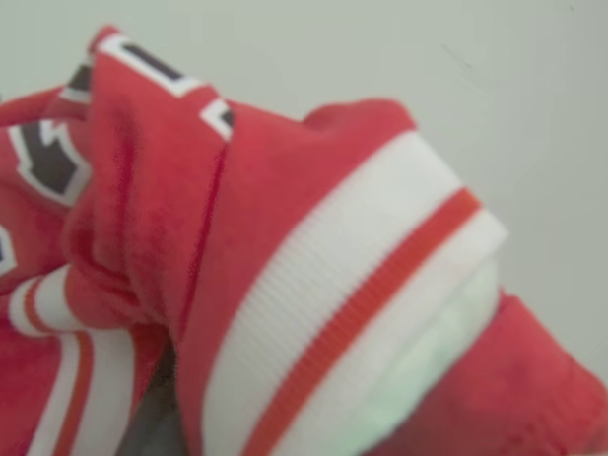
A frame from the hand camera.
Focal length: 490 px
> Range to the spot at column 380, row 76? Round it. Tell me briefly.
Maybe 48 cm.
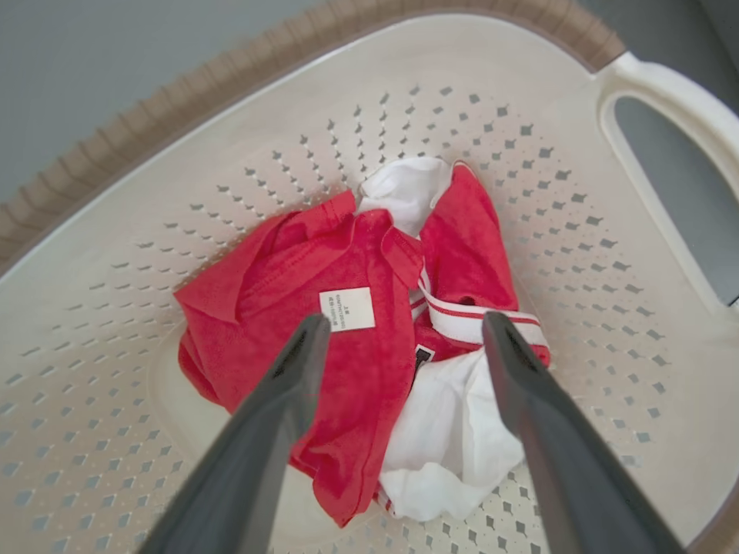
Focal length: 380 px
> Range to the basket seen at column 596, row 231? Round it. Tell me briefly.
Maybe 16 cm.
